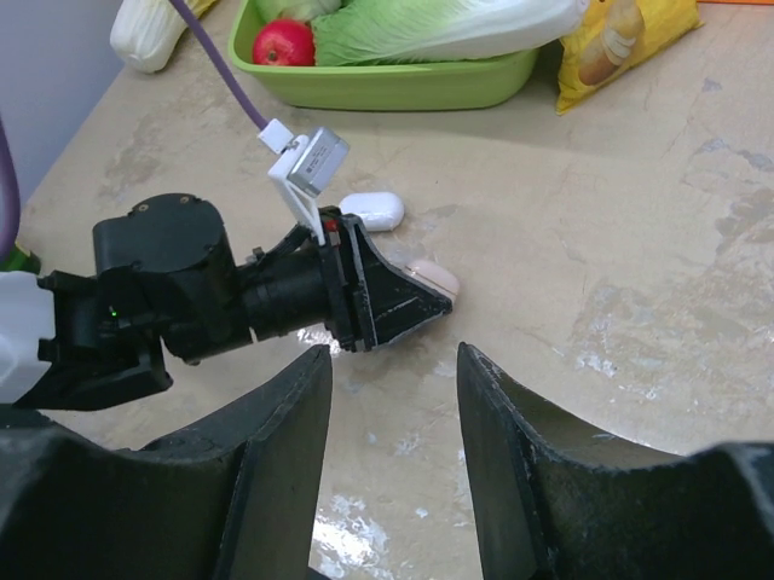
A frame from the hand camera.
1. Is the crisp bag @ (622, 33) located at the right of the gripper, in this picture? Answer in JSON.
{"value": true}
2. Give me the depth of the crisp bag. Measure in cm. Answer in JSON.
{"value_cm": 43.0}
